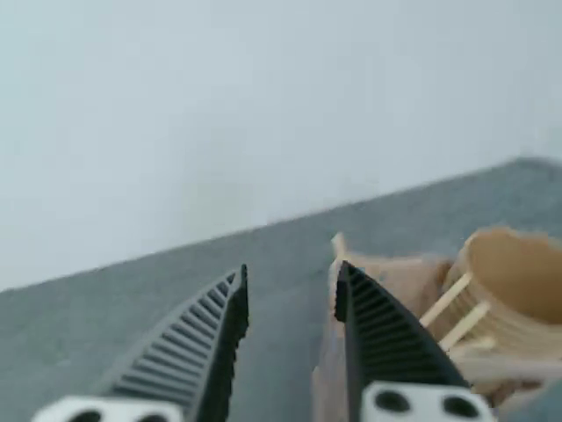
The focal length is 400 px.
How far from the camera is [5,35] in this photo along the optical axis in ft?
0.964

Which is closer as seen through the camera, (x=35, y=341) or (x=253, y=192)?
(x=35, y=341)

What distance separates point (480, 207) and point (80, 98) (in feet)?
1.709

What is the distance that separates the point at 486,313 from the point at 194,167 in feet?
1.049

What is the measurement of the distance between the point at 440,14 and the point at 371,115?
13.0 cm

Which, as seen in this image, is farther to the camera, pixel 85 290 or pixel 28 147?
pixel 85 290

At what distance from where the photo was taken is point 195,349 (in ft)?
0.296

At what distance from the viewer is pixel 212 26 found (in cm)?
35.3

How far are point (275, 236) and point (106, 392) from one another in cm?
43.7

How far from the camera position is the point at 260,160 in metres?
0.465

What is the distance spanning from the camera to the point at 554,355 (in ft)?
0.694

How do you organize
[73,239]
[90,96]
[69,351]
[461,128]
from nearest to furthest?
1. [90,96]
2. [69,351]
3. [73,239]
4. [461,128]

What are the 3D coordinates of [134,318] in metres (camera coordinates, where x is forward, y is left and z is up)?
(0.413, 0.150, -0.111)

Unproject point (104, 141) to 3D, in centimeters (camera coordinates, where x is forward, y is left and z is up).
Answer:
(37.5, 16.5, 6.6)

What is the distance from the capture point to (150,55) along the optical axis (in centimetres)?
34.6

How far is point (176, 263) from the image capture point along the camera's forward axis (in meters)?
0.472

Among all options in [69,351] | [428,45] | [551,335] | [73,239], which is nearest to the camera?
[551,335]

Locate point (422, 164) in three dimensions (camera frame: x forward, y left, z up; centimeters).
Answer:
(59.5, -21.5, 7.0)

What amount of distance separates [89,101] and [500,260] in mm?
348

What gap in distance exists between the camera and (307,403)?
1.157 feet

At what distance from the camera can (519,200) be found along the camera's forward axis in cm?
58.4

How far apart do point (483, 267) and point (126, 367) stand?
0.248 meters

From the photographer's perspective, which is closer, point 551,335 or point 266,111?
point 551,335
